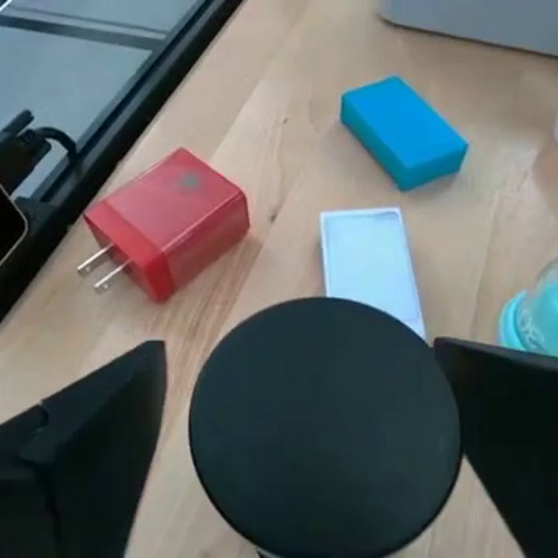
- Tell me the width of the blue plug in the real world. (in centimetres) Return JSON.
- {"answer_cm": 3.8}
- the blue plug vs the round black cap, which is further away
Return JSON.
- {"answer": "blue plug"}
